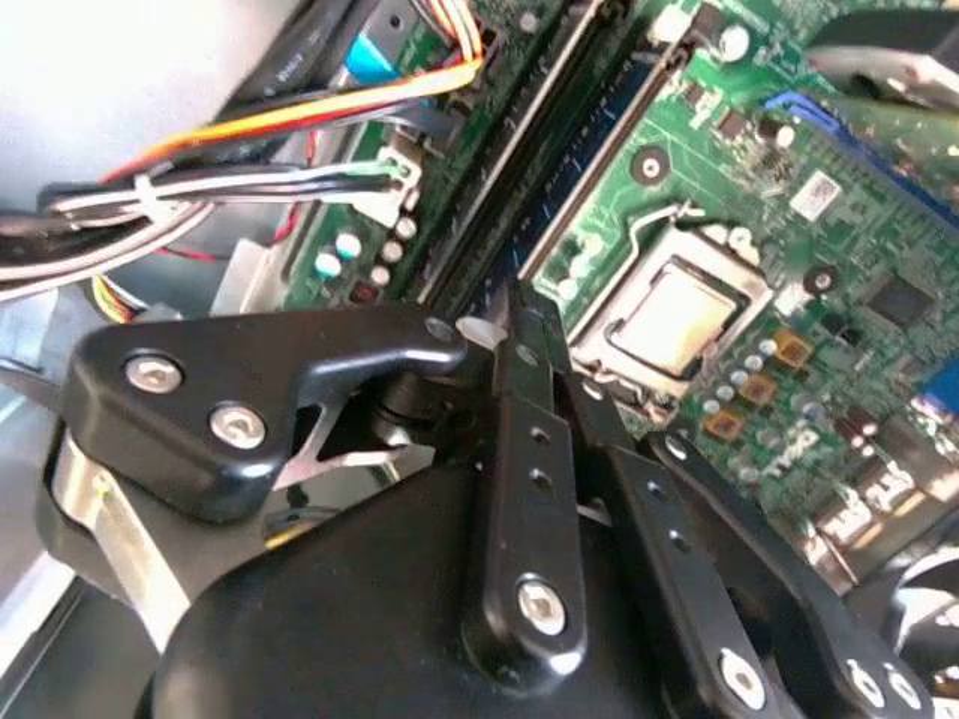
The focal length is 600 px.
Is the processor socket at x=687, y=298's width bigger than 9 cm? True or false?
False.
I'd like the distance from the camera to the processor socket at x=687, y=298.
Around 19.9 cm.
